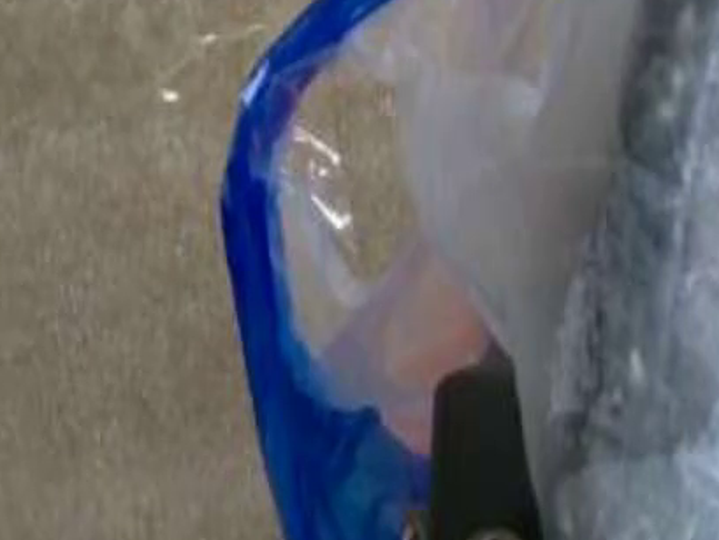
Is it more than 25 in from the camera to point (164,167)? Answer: no
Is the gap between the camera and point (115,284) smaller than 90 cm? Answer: yes
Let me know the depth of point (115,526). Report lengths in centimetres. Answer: 41.4 cm
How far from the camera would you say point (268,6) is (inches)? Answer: 18.4 in
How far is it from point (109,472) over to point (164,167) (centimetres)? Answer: 11.5 cm
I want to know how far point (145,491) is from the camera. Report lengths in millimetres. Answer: 419 mm
